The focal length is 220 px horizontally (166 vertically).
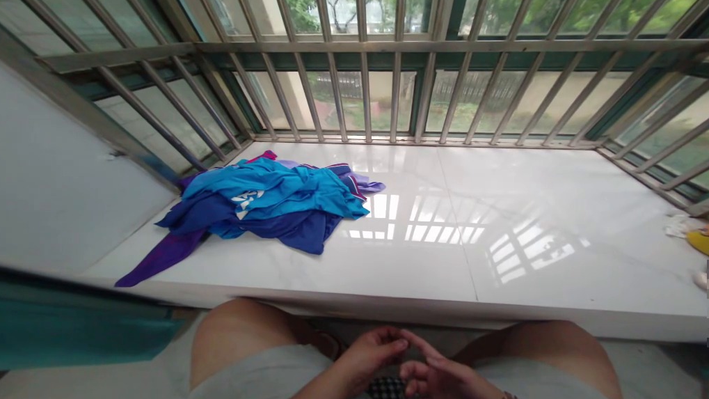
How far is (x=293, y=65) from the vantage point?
0.646 m

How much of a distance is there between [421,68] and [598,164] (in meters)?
0.800

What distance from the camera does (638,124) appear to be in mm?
647

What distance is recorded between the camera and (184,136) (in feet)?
5.351

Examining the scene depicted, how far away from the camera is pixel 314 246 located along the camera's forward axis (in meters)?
0.535

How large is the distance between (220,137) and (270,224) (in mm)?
562

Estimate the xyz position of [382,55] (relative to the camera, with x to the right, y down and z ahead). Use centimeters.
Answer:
(8.3, -57.1, 56.9)

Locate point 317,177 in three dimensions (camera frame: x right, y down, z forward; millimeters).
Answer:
(-99, -84, 604)

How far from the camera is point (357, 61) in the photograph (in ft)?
2.015

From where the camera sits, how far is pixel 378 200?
1320mm

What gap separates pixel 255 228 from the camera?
0.570 meters

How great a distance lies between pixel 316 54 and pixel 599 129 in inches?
42.75

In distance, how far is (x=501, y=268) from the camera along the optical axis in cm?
164.1

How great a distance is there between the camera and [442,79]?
26.58 inches

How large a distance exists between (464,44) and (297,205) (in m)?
0.727

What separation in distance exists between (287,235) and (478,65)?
82.3 cm

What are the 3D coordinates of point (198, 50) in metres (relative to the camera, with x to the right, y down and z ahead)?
(-0.454, -0.575, 0.606)
